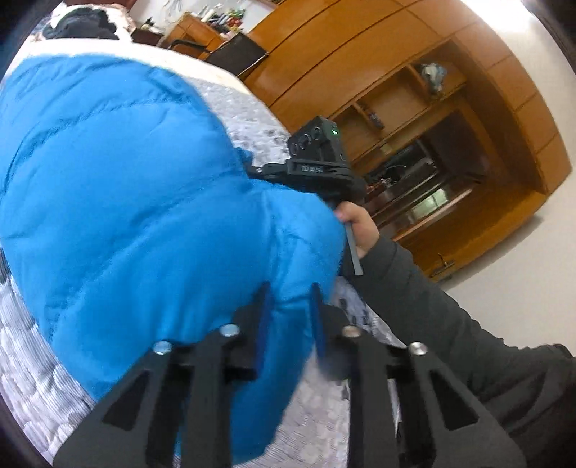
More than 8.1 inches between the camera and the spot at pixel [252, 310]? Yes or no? No.
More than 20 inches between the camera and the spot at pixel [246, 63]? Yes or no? Yes.
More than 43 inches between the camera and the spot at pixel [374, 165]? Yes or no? Yes.
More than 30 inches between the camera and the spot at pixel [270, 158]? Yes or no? No.
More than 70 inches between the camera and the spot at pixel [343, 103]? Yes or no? No.
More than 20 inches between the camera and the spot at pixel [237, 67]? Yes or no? Yes.
